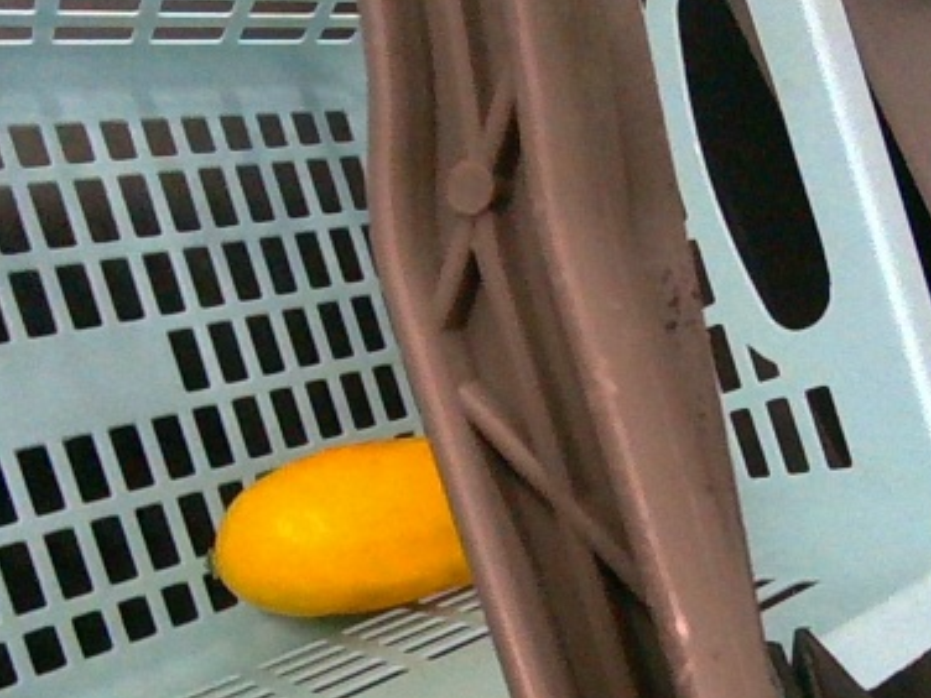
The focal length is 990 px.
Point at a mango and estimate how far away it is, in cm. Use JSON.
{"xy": [340, 525], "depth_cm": 29.2}
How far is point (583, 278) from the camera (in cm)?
6.7
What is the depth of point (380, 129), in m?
0.074
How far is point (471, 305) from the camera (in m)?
0.074
